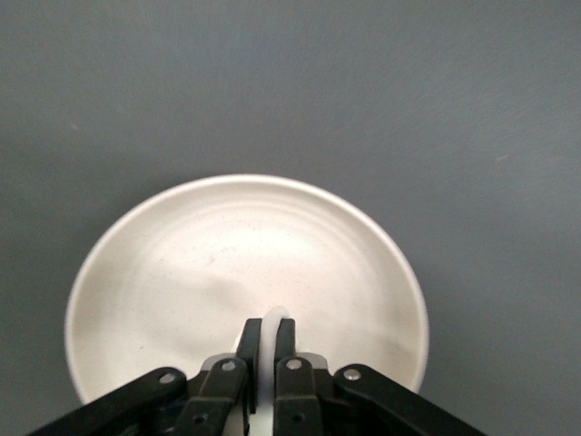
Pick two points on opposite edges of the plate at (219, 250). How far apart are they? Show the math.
Actual size: about 19.8 cm
Edge pixels: (72, 291), (416, 279)
Size in pixels = sqrt((416 - 72)^2 + (291 - 279)^2) = 344 px
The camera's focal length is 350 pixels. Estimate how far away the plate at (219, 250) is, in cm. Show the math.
Distance = focal length * actual size / size in pixels = 350 * 19.8 / 344 = 20.1 cm
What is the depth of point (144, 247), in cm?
20.6
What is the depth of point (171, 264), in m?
0.213
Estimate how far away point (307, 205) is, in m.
0.207
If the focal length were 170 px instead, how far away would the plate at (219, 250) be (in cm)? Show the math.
Distance = focal length * actual size / size in pixels = 170 * 19.8 / 344 = 9.8 cm
